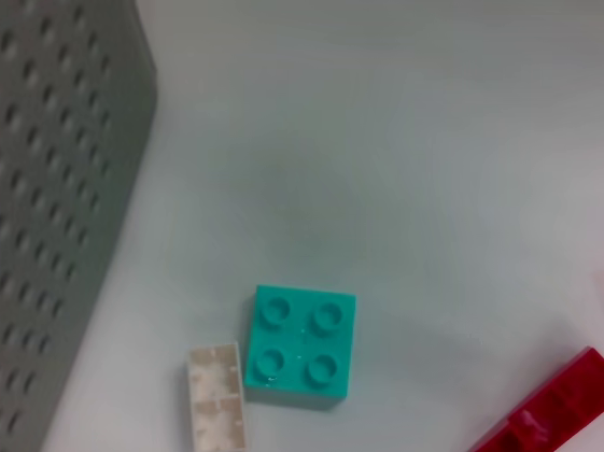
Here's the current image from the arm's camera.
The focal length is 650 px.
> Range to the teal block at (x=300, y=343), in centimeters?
19.8 cm
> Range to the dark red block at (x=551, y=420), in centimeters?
18.8 cm
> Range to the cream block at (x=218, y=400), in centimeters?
19.5 cm
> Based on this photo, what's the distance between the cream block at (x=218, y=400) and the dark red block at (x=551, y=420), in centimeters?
9.6 cm
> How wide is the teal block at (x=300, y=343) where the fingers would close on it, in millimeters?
31 mm
